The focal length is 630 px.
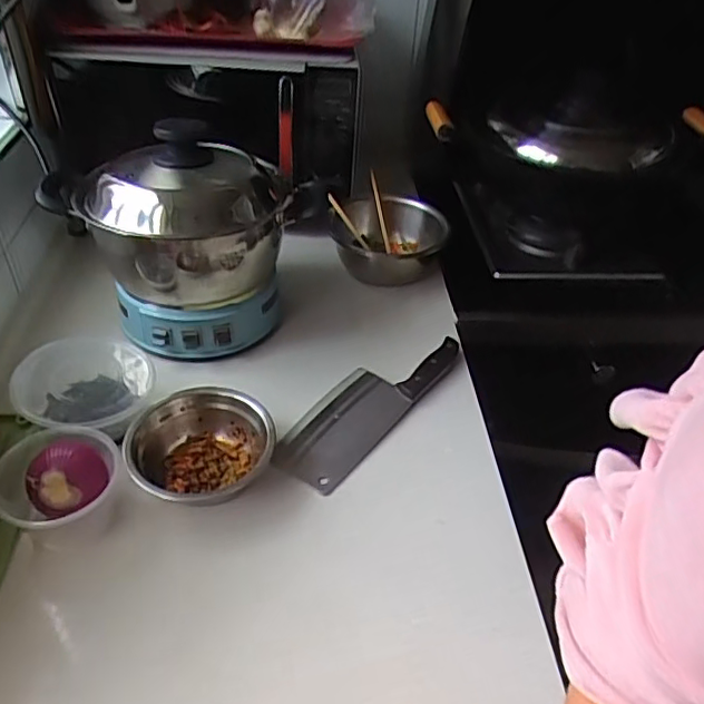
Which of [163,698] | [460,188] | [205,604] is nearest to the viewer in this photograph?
[163,698]

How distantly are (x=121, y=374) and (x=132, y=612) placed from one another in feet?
0.93

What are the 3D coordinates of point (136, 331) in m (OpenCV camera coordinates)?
(-0.277, -0.026, 0.813)

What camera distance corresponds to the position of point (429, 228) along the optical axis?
3.322ft

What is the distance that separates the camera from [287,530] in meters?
0.65

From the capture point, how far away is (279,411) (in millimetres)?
893

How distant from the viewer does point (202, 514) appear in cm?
65.6

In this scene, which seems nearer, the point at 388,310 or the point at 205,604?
the point at 205,604

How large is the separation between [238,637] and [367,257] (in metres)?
0.54

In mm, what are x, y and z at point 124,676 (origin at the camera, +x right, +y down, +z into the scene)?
(-194, 276, 539)

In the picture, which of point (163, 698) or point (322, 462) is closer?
point (163, 698)

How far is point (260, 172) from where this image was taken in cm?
80.1

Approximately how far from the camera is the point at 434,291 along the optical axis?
0.98m

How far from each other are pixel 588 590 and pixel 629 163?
2.693 feet

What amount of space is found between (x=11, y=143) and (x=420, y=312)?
0.61m

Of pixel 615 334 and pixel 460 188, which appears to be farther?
pixel 460 188

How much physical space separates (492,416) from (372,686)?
59.5 centimetres

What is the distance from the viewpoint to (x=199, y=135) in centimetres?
77.4

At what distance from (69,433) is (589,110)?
92.8 cm

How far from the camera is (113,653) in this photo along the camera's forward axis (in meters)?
0.55

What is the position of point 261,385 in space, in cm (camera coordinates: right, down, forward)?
(-12.4, 4.6, 86.6)

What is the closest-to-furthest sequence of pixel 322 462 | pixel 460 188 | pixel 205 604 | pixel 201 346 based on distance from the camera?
pixel 205 604
pixel 322 462
pixel 201 346
pixel 460 188

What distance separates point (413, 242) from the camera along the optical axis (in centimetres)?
105.8
